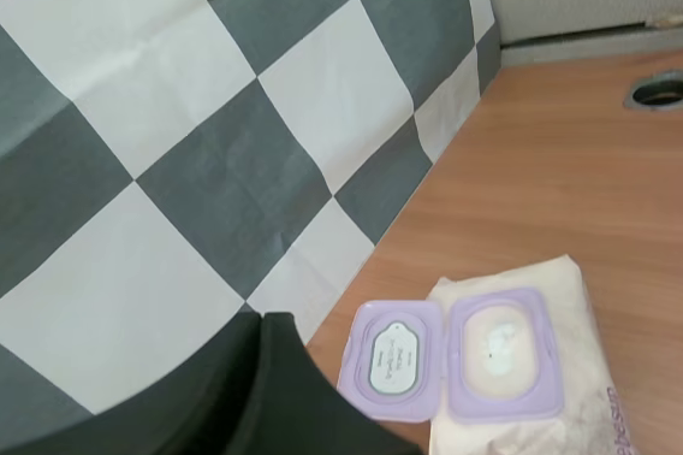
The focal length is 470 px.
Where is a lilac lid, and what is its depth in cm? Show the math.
Pixel: (390, 379)
Edge pixels: (344, 354), (441, 363)
Size in the image = sqrt((441 - 344)**2 + (363 - 354)**2) = 97 px
Real size ~ 7.0 cm
Distance = focal length * real size / size in the image = 470 * 7.0 / 97 = 33.9 cm
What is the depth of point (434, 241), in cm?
51.6
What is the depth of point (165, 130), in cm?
40.3
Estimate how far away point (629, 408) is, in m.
0.318
